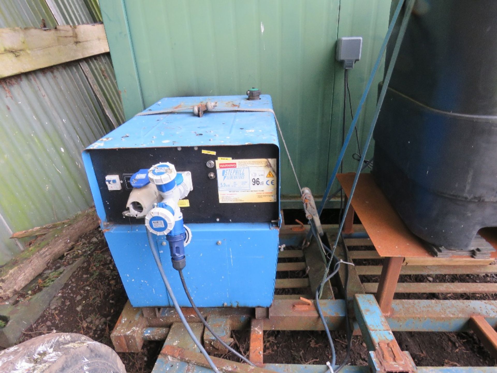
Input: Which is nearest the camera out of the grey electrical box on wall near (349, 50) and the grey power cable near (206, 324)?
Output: The grey power cable
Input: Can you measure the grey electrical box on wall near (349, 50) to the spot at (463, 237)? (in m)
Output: ~0.89 m
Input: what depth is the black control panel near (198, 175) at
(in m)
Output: ~1.06 m
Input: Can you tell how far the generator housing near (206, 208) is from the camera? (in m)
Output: ~1.11 m
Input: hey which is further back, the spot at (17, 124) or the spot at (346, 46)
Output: The spot at (17, 124)
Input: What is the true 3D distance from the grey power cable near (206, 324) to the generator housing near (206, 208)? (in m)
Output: ~0.34 m
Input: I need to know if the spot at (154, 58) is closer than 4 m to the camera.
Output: Yes
